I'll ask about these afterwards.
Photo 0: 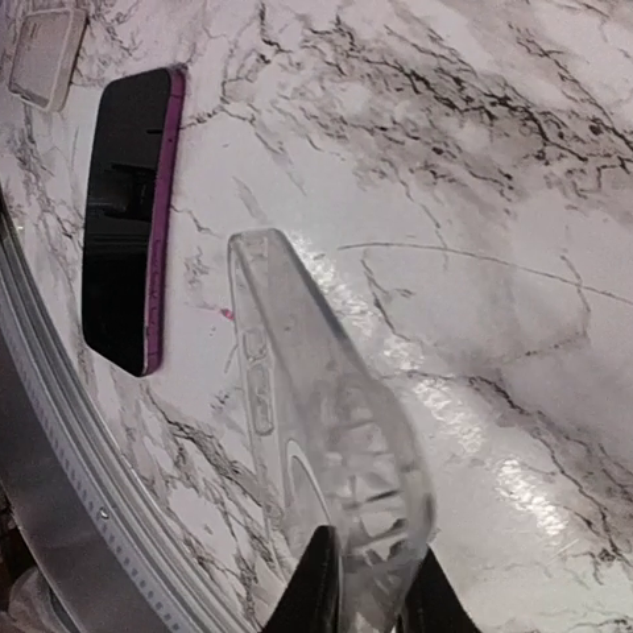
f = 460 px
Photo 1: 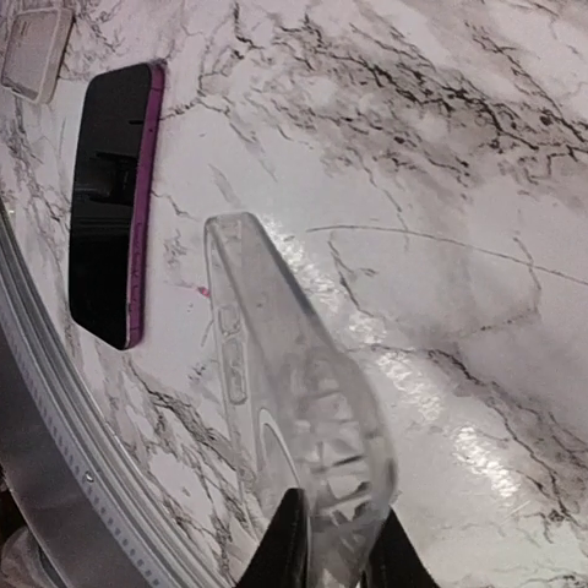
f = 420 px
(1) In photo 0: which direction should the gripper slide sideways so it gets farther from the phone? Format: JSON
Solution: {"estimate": "right"}
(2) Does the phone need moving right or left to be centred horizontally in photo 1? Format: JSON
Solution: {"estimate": "right"}
